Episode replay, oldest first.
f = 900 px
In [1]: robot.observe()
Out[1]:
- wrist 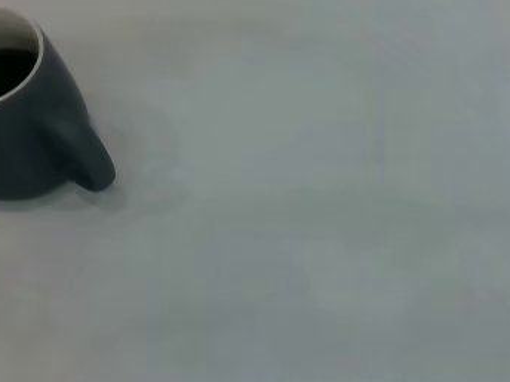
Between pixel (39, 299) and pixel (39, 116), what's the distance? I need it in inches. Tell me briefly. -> The distance from pixel (39, 299) to pixel (39, 116) is 4.2 inches.
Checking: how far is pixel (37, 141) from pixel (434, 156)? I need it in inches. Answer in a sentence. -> Measured in 3D, the distance from pixel (37, 141) to pixel (434, 156) is 9.6 inches.
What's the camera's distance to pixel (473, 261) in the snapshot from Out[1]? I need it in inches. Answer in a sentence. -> Pixel (473, 261) in the snapshot from Out[1] sits 21.1 inches from the camera.
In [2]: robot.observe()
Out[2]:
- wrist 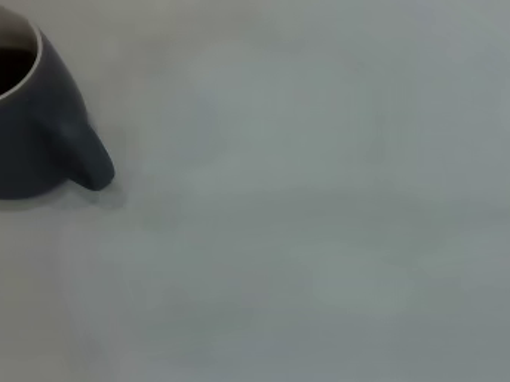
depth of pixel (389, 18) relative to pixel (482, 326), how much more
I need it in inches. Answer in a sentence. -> The distance from the camera to pixel (389, 18) exceeds that to pixel (482, 326) by 5.4 inches.
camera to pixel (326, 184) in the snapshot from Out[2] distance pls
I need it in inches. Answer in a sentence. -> Looking through the camera, pixel (326, 184) in the snapshot from Out[2] is about 22.5 inches away.
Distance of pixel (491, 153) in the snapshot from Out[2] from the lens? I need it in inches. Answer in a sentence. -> The camera is separated from pixel (491, 153) in the snapshot from Out[2] by 22.8 inches.
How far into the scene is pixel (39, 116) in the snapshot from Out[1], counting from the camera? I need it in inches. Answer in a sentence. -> Seen from the camera, pixel (39, 116) in the snapshot from Out[1] lies at a depth of 21.0 inches.
